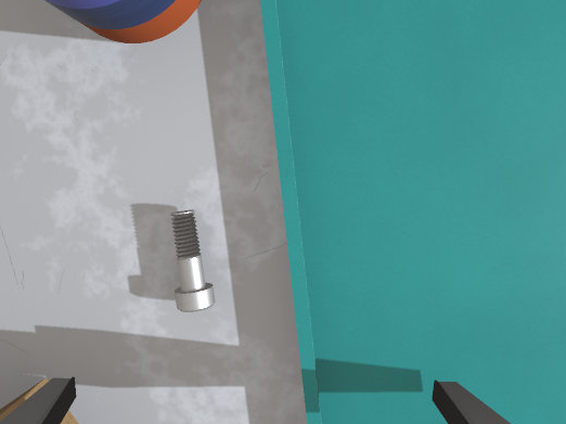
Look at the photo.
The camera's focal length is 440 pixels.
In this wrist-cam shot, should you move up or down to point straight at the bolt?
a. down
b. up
b
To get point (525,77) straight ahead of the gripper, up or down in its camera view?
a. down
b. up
b
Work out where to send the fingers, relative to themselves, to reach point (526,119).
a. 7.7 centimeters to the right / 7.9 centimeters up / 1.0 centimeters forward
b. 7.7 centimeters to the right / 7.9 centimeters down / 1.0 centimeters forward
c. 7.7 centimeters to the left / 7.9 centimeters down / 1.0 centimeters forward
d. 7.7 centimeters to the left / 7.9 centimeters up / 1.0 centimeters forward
a
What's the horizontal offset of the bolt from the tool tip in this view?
2.0 centimeters to the left
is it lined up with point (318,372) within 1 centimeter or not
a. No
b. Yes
a
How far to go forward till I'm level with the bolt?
1.2 centimeters
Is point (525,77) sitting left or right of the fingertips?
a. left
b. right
b
